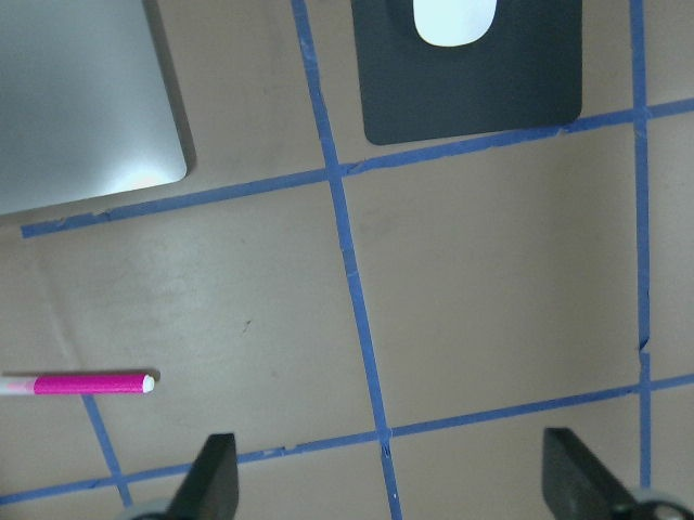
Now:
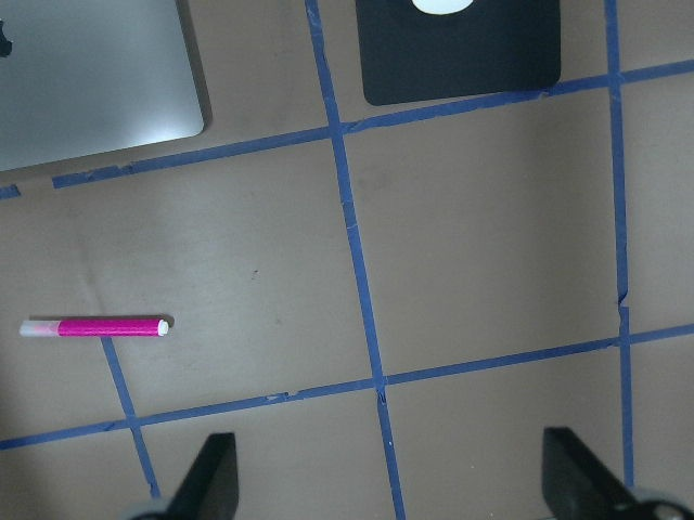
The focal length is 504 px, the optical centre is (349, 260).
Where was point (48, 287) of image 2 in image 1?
[22, 342]
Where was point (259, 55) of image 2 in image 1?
[247, 91]
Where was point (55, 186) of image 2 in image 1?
[24, 236]
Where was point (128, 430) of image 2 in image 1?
[114, 488]
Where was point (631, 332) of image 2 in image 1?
[652, 378]
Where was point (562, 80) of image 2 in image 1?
[583, 116]
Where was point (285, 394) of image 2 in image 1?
[282, 449]
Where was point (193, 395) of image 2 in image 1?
[183, 452]
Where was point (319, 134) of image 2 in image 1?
[316, 177]
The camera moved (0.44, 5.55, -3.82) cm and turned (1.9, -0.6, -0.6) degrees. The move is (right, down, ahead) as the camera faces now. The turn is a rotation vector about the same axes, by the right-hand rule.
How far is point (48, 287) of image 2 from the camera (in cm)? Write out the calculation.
In image 1: (22, 342)
Lens distortion: small
With the camera's turn undone = (22, 342) rotated by (-1.9, 0.6, 0.6) degrees = (27, 355)
Parallax in y = 355 − 287 = 68 px
Pixels from centre = 355 − 260 = 95 px
Depth = (focal length × move down − pixels from centre × move ahead) / parallax = (504 × 5.55 − 95 × (-3.82)) / 68 = (2797.2 − (-362.9)) / 68 = 3160.1 / 68 = 46.5 cm
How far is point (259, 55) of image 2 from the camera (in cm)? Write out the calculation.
In image 1: (247, 91)
Lens distortion: small
With the camera's turn undone = (247, 91) rotated by (-1.9, 0.6, 0.6) degrees = (255, 109)
Parallax in y = 109 − 55 = 54 px
Pixels from centre = 109 − 260 = -151 px
Depth = (focal length × move down − pixels from centre × move ahead) / parallax = (504 × 5.55 − (-151) × (-3.82)) / 54 = (2797.2 − 576.82) / 54 = 2220.38 / 54 = 41.1 cm
